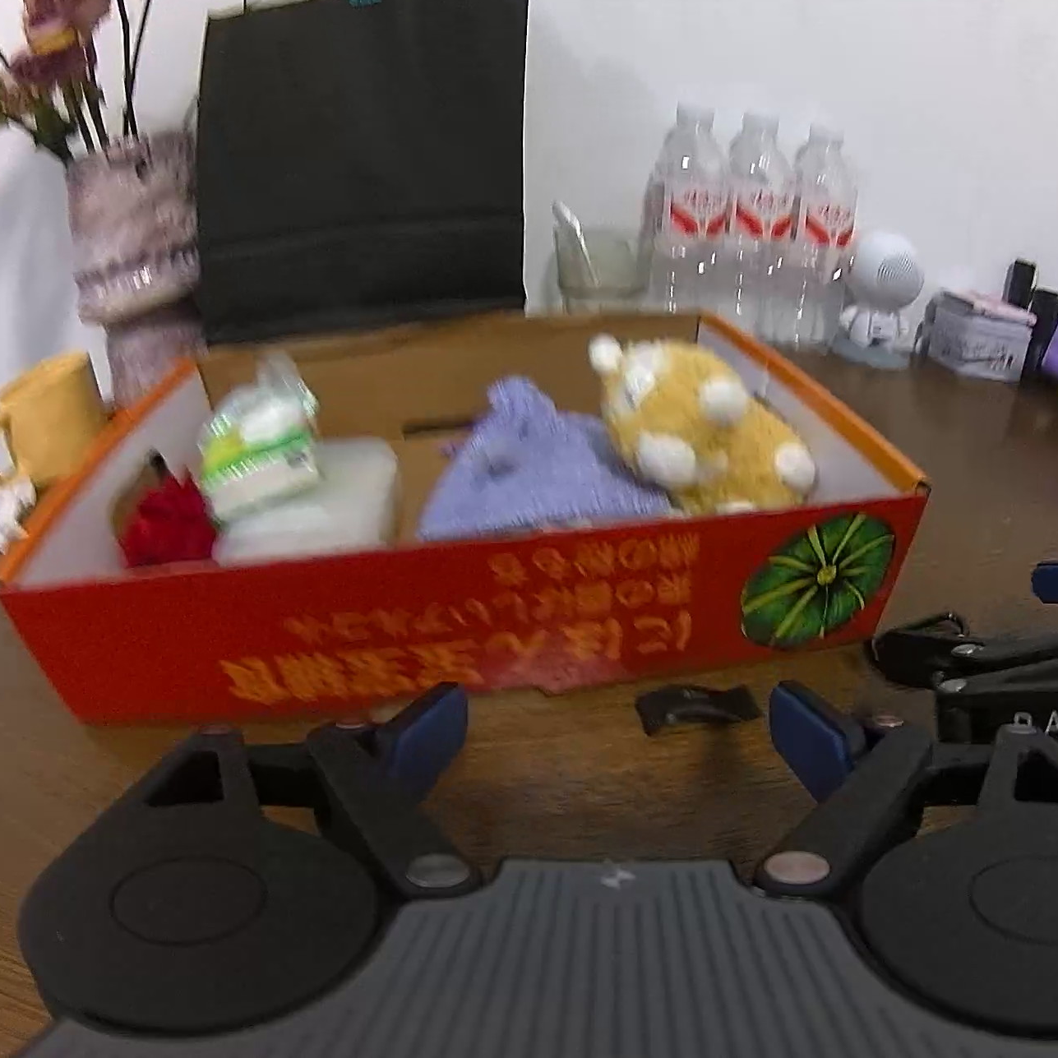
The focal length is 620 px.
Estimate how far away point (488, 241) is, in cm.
39.6
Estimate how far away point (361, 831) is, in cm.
6.5
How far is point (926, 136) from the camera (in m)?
0.486
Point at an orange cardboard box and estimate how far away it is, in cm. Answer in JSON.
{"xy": [551, 611], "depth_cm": 18.1}
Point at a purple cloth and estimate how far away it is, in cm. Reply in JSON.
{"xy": [533, 466], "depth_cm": 26.1}
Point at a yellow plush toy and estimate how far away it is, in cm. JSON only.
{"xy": [684, 418], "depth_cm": 21.9}
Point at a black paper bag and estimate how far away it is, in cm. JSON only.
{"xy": [359, 139], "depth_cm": 33.8}
